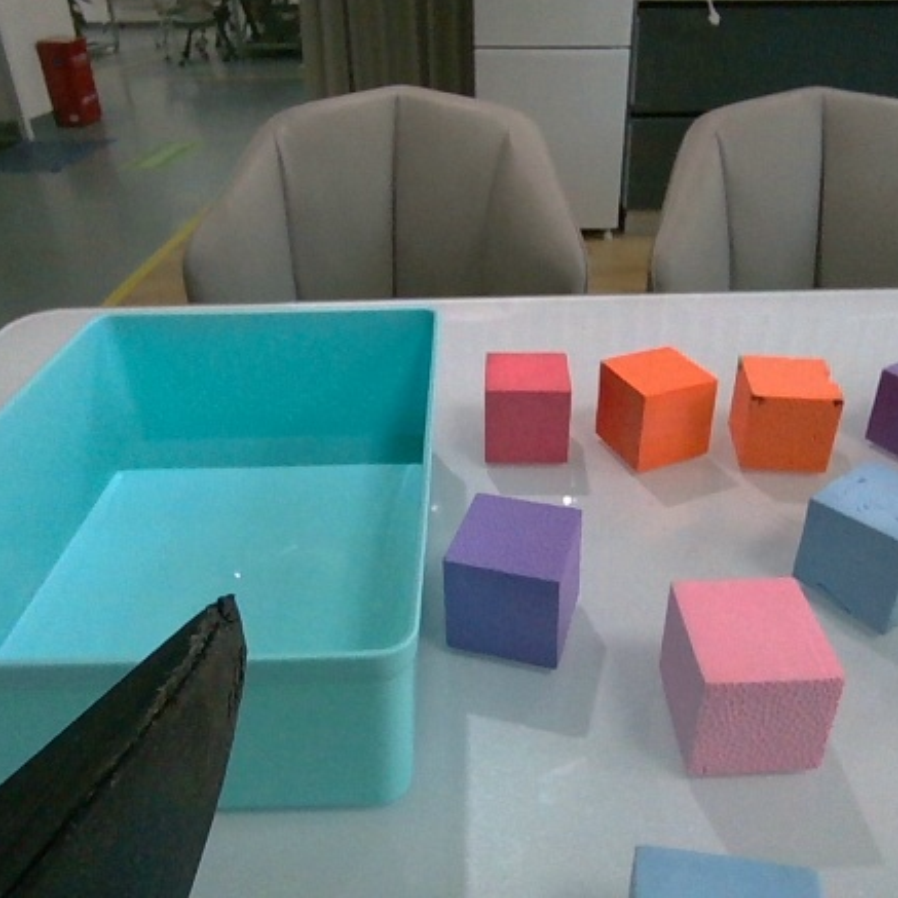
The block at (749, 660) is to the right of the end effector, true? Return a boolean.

True

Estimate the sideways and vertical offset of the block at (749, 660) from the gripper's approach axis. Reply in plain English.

To line the gripper up with the block at (749, 660) in its own frame, it should move 0.102 metres right and 0.187 metres down.

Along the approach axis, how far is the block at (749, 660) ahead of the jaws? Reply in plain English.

Moving straight along its axis, the tool tip reaches the level of the block at (749, 660) after 0.165 metres.

